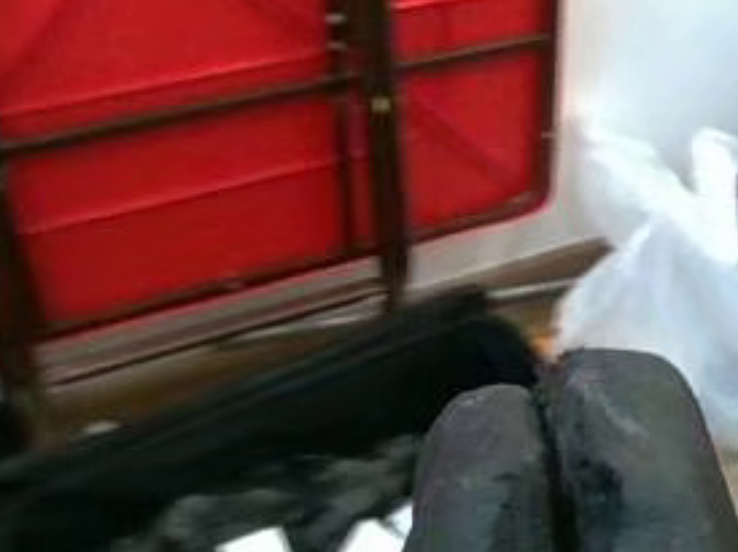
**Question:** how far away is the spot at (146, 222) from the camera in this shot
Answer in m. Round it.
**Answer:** 1.13m.

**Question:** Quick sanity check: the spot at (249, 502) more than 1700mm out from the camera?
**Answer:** No.

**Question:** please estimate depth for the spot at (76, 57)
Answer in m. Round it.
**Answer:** 1.02m.

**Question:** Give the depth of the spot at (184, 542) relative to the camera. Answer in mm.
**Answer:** 922mm.

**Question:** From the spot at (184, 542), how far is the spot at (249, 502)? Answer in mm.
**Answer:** 63mm.

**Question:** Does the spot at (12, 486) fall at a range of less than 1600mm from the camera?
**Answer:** Yes.

